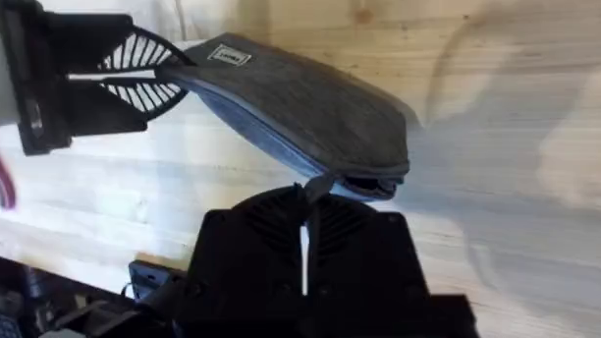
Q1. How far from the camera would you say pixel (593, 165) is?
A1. I'd estimate 26.4 cm.

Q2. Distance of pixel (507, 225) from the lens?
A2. I'd say 30.0 cm.

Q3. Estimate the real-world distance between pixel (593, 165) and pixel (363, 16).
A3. 21.1 cm

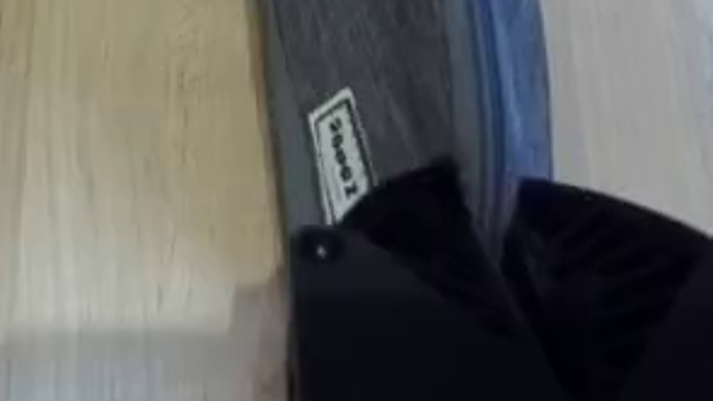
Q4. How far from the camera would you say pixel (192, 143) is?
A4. I'd estimate 28.5 cm.

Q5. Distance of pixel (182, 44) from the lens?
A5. I'd say 29.2 cm.

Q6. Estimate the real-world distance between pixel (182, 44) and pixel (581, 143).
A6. 13.8 cm

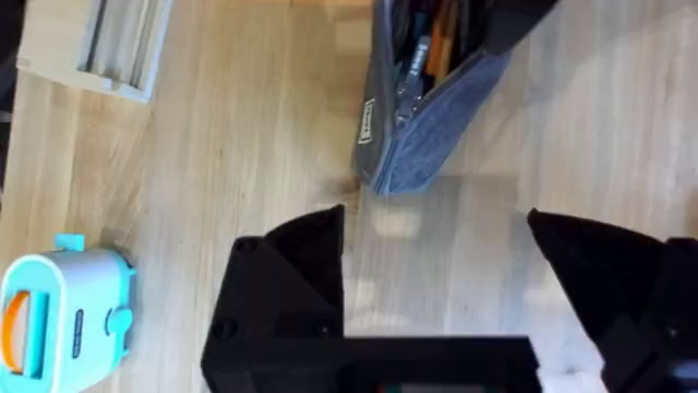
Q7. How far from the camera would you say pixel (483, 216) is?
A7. I'd estimate 36.0 cm.

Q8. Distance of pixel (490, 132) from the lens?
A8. I'd say 36.2 cm.

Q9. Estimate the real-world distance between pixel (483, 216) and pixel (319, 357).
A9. 29.7 cm

